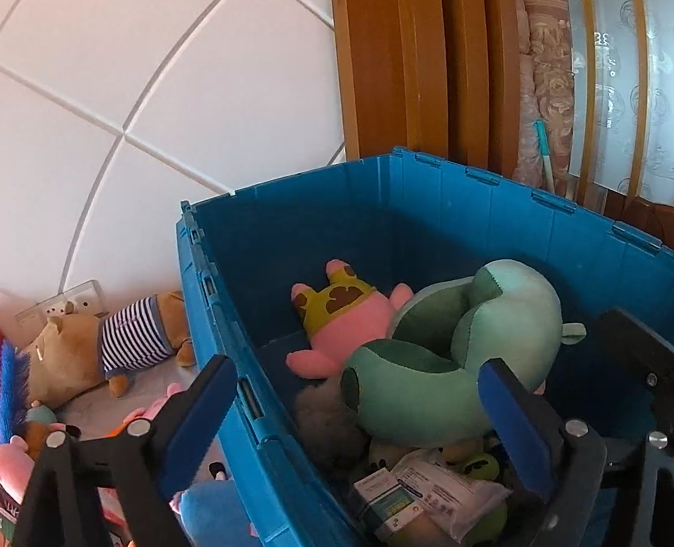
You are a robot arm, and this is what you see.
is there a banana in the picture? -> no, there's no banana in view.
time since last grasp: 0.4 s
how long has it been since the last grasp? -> 0.4 s
What is the distance between the camera and the blue crate at <463, 228> (cm)? A rough figure will do. Digits only. -> 48
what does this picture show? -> a robot gripper reaching over a bin of soft toys, with more plush toys lying beside it.
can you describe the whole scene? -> a big blue plastic bin holds a green neck pillow, a pink plush toy and some other soft things, with a clear plastic packet among them. more stuffed toys lie on the surface to the left, including a brown one in a striped top. behind it all there's a white wall with a power socket and some wooden slats.
